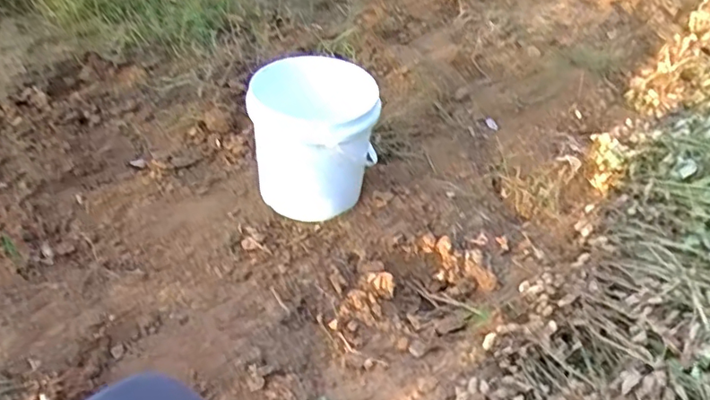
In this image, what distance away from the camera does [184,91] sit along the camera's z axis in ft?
4.796

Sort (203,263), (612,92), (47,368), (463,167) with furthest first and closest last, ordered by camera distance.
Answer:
(612,92) > (463,167) > (203,263) > (47,368)

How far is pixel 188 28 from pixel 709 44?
60.98 inches

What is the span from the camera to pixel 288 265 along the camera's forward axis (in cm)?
108.3

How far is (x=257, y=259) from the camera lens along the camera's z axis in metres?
1.091

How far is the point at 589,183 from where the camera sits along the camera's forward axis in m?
1.353

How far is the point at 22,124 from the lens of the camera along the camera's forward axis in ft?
4.063

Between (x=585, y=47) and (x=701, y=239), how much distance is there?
1.045 meters

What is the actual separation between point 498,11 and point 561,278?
1406 millimetres

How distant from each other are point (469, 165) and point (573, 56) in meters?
0.724

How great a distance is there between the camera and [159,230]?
1112mm

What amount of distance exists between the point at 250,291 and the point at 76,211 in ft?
1.307

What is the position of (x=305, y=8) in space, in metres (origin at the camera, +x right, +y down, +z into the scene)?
(-0.172, -0.660, 1.997)

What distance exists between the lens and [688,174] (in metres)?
1.206

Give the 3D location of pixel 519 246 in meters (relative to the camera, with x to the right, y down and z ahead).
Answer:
(0.338, 0.095, 1.190)

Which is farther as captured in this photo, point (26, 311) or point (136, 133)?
point (136, 133)

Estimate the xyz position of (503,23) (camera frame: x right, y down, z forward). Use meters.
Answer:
(0.523, -0.622, 2.042)

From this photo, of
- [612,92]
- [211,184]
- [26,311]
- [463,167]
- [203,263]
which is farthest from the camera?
[612,92]

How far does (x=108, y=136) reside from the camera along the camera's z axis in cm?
131.7

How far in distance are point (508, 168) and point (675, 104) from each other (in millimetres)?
601

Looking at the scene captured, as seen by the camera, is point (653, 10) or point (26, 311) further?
point (653, 10)

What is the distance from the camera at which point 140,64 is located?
1.465 m

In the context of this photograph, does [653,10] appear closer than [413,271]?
No
